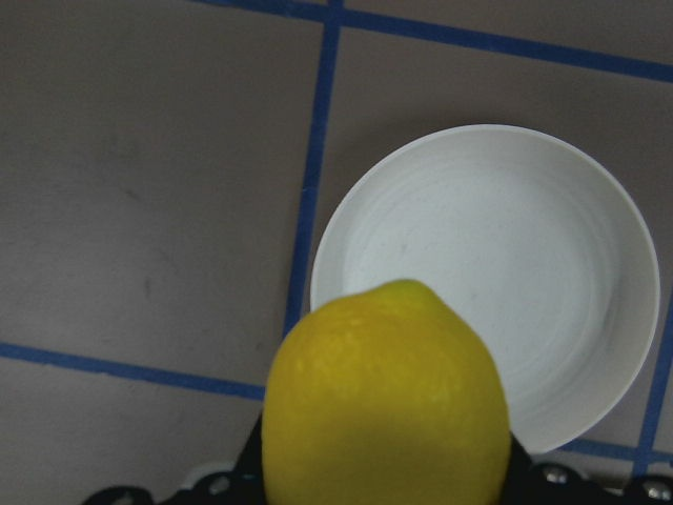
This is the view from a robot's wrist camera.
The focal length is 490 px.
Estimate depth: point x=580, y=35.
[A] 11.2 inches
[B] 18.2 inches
A
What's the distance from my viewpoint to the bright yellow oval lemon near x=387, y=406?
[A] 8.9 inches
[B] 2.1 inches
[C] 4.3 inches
C
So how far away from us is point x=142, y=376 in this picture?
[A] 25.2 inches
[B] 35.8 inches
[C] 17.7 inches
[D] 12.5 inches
D
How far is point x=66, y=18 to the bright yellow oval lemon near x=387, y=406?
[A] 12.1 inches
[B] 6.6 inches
A
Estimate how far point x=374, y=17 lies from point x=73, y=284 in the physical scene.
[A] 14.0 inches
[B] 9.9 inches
B
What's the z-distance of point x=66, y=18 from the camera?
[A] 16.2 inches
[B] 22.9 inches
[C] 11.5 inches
C
